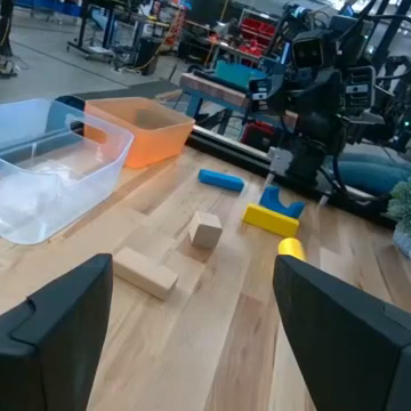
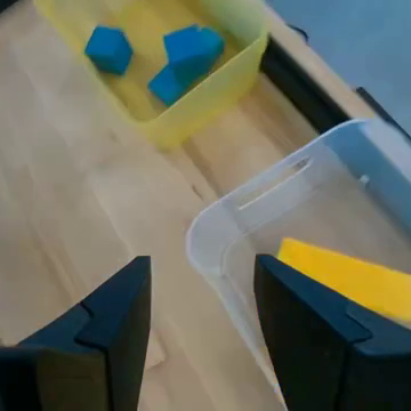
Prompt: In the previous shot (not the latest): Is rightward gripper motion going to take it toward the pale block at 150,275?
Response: No

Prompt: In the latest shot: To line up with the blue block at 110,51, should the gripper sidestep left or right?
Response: Left

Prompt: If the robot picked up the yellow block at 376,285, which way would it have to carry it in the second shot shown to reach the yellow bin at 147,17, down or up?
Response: Up

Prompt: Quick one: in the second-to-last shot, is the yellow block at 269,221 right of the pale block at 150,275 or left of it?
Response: Right

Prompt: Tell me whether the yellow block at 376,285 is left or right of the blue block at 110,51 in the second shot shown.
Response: Right

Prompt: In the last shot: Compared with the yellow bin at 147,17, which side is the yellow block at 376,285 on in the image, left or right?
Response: Right

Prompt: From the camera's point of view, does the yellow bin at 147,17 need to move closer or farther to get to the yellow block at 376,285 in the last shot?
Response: Closer

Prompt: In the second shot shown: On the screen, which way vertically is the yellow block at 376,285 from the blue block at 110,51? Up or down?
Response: Down

